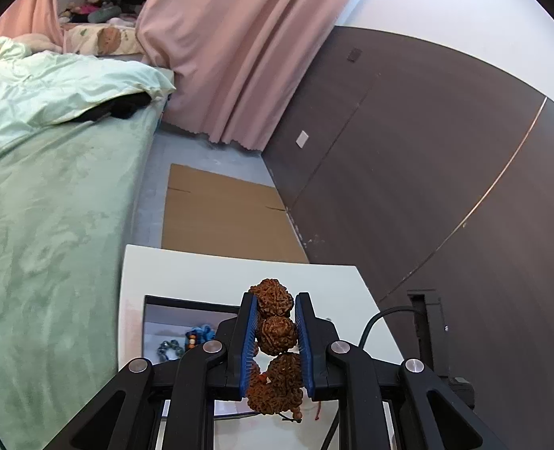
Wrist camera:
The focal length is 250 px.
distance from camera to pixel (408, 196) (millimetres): 778
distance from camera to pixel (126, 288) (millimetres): 248
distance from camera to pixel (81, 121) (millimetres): 420
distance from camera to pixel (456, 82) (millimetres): 602
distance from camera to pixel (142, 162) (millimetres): 505
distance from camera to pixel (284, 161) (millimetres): 1559
